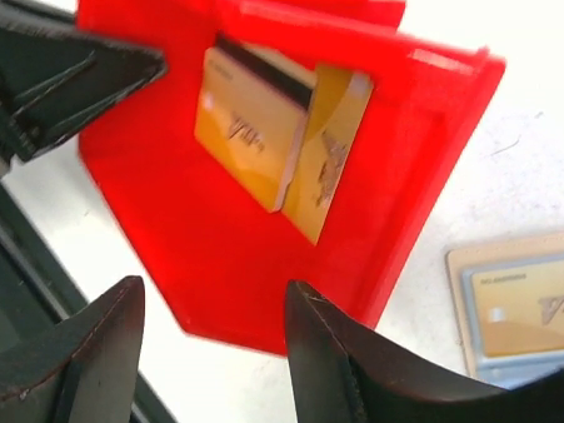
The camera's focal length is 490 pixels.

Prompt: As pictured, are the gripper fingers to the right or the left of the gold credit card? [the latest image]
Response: left

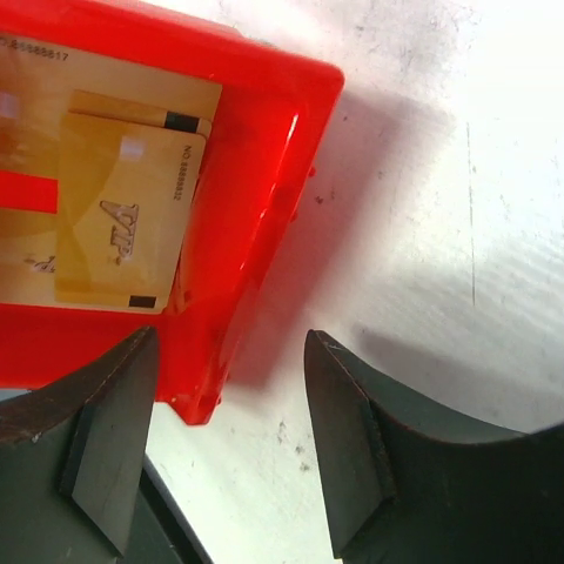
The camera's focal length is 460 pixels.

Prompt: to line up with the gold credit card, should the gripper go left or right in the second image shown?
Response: left

